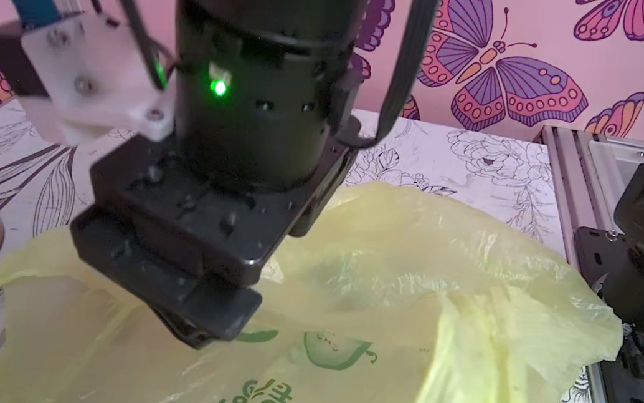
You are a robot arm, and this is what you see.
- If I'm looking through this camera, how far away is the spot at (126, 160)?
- About 15.9 cm
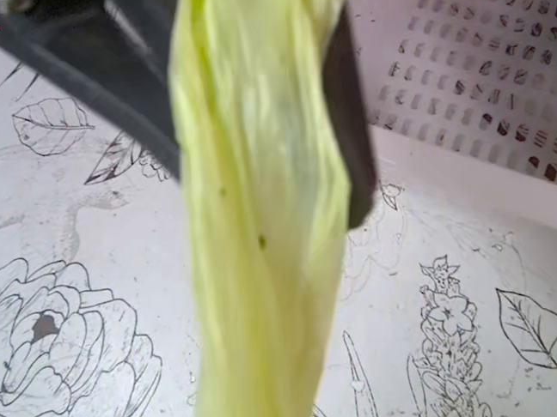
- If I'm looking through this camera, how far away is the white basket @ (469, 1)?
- About 33.9 cm
